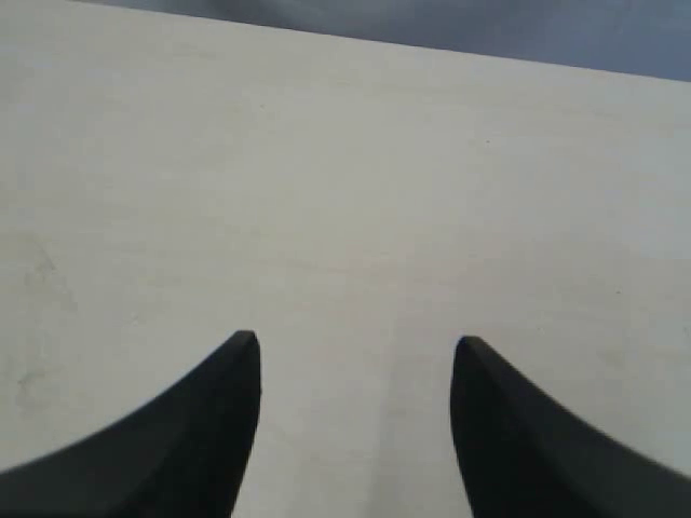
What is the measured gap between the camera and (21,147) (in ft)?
1.082

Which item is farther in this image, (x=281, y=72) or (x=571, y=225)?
(x=281, y=72)

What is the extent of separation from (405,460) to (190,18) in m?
0.329

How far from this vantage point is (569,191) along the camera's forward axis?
0.317 m

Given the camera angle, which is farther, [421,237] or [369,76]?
[369,76]

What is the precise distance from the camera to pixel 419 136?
337 millimetres

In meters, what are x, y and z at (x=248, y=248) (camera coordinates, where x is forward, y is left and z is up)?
(0.295, 0.053, -0.006)

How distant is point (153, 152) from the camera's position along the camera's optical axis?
328 mm

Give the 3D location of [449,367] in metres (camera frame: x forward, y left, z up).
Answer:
(0.262, -0.052, -0.064)

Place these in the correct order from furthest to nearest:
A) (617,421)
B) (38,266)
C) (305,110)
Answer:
1. (305,110)
2. (38,266)
3. (617,421)

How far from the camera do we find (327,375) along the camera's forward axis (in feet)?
0.851

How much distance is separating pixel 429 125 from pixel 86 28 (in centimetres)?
25.3

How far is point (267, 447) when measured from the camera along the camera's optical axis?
242 mm

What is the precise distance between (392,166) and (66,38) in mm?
250

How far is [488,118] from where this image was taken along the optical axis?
345 mm

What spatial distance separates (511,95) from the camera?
13.97 inches

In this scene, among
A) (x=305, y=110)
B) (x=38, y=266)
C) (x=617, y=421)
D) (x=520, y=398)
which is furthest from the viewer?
(x=305, y=110)

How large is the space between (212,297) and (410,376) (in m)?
0.110

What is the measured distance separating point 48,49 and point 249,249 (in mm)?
220

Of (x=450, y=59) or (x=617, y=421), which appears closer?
(x=617, y=421)

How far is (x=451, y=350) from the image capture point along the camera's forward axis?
0.267 m

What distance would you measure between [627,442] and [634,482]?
218 millimetres

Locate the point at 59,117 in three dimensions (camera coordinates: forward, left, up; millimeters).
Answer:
(342, 181, 77)
